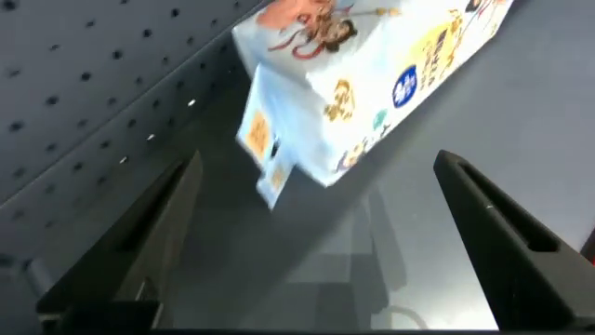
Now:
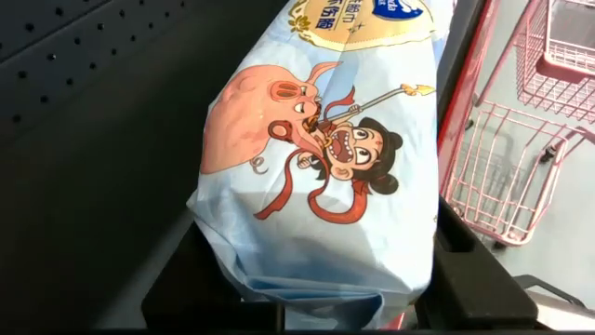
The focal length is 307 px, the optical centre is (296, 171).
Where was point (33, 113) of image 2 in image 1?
[218, 78]
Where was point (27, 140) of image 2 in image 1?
[211, 102]
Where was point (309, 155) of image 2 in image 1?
moved
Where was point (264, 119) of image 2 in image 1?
moved
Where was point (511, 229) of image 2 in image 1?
out of view
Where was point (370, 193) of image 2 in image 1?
moved
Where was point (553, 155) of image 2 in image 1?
out of view
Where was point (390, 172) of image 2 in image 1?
moved
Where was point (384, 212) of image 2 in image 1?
moved
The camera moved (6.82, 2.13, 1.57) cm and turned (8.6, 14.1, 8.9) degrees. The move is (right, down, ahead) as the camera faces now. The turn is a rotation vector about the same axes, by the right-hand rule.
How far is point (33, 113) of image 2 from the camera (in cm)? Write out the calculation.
In image 1: (218, 78)
Lens distortion: small
Corrected for the turn = (218, 78) rotated by (-8.6, -14.1, -8.9) degrees = (123, 140)
Disparity in x = 123 − 33 = 90 px
Pixels from centre = 123 − 296 = -173 px
Depth = (focal length × move right − pixels from centre × move ahead) ÷ disparity = (307 × 6.82 − (-173) × 1.57) ÷ 90 = (2093.74 − (-271.61)) ÷ 90 = 2365.35 ÷ 90 = 26.3 cm
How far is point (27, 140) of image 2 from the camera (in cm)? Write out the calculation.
In image 1: (211, 102)
Lens distortion: small
Corrected for the turn = (211, 102) rotated by (-8.6, -14.1, -8.9) degrees = (117, 166)
Disparity in x = 117 − 27 = 90 px
Pixels from centre = 117 − 296 = -179 px
Depth = (focal length × move right − pixels from centre × move ahead) ÷ disparity = (307 × 6.82 − (-179) × 1.57) ÷ 90 = (2093.74 − (-281.03)) ÷ 90 = 2374.77 ÷ 90 = 26.4 cm
